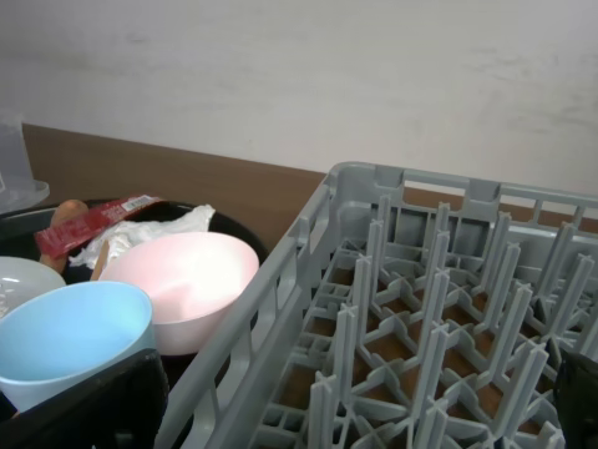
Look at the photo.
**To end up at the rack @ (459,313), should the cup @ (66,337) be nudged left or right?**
Right.

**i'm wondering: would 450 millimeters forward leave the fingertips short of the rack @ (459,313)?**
No.

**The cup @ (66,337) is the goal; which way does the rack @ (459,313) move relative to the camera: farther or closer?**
Closer.

